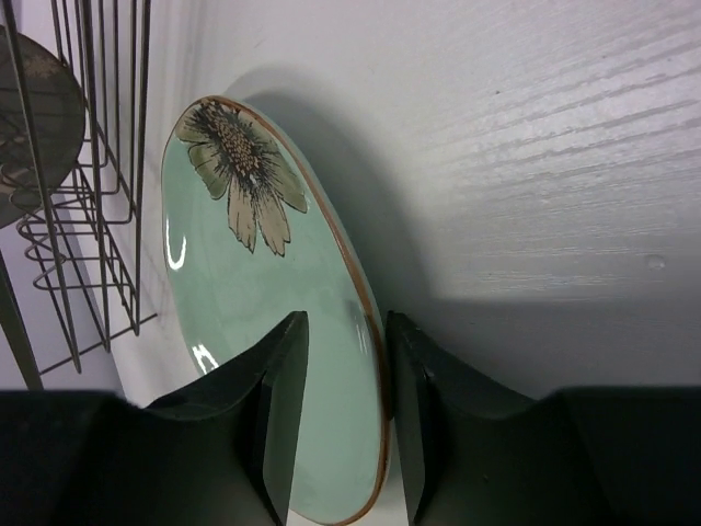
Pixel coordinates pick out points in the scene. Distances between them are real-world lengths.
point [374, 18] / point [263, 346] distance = 3.8 inches
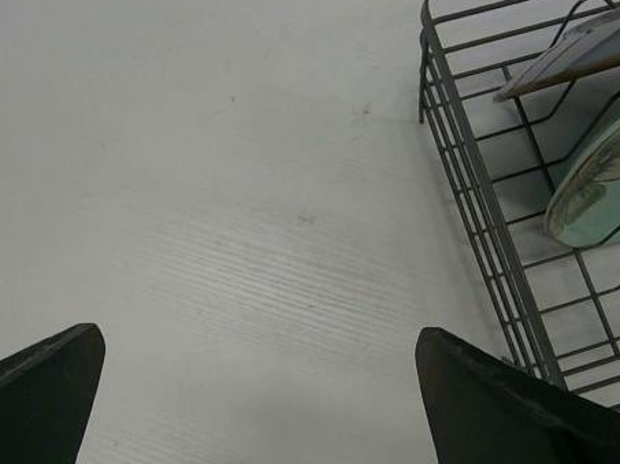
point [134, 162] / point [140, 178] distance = 0.5 inches
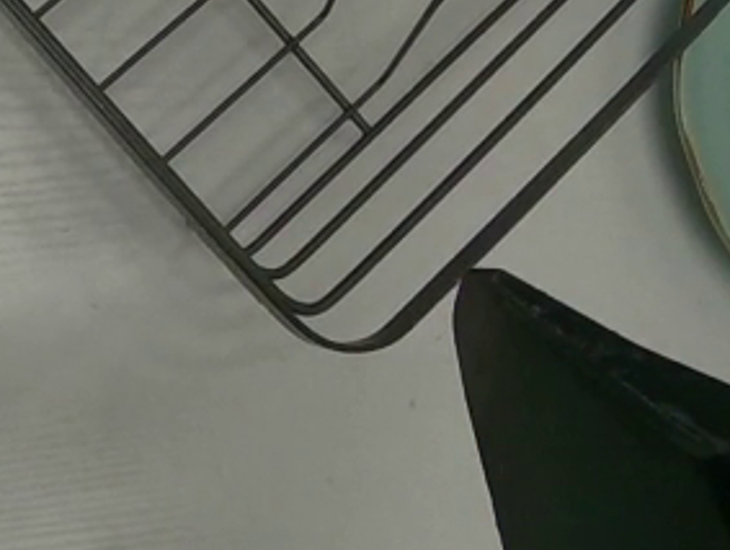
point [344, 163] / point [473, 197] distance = 2.0 inches
